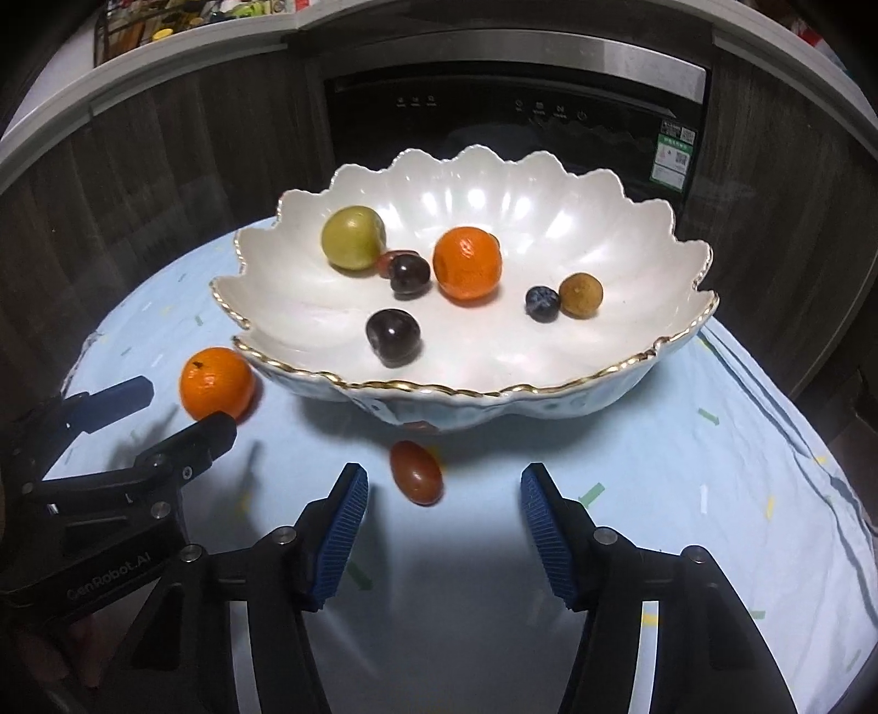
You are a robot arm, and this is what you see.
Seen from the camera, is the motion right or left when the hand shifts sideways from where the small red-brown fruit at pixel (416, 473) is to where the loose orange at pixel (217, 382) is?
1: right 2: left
2

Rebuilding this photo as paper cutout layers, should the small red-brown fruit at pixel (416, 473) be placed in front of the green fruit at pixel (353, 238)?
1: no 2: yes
2

